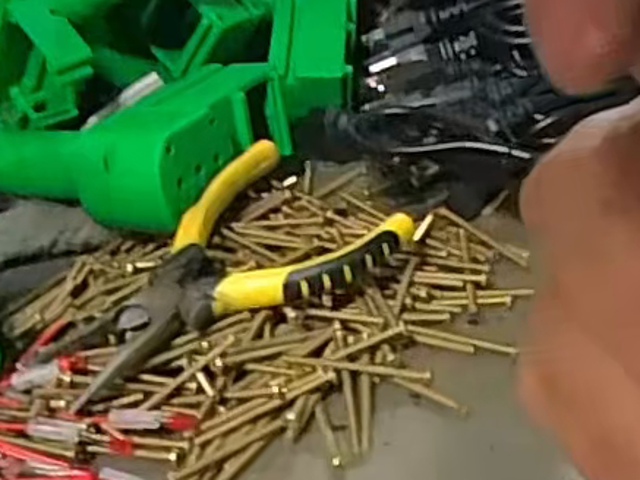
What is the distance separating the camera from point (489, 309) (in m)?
0.378

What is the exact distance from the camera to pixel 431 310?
37.6 cm

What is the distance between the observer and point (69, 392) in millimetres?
329

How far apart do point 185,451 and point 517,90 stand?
0.260 m

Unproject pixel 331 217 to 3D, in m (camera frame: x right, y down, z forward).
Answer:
(0.005, -0.011, 0.420)

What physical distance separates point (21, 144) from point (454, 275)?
0.719 ft

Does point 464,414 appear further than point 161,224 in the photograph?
No

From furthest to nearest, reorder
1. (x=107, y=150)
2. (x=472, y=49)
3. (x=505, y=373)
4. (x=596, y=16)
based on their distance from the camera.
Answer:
(x=472, y=49) > (x=107, y=150) > (x=505, y=373) > (x=596, y=16)

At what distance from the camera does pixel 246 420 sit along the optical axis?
0.327 metres

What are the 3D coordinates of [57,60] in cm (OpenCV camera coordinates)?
(-12.9, -8.8, 43.5)

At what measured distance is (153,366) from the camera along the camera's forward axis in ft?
1.135

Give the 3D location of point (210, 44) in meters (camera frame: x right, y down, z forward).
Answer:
(-0.062, -0.110, 0.503)

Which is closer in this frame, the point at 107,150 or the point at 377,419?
the point at 377,419

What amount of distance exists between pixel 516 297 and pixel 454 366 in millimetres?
48

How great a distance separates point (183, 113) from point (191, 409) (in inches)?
5.33

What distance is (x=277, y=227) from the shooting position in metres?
0.413

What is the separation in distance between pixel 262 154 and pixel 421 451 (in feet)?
0.532

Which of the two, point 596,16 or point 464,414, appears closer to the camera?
point 596,16

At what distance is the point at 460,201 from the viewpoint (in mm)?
453

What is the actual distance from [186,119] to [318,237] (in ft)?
0.261

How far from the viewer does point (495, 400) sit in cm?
33.4

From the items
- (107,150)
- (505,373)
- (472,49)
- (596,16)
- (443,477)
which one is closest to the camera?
(596,16)

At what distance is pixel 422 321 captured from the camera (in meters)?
0.371
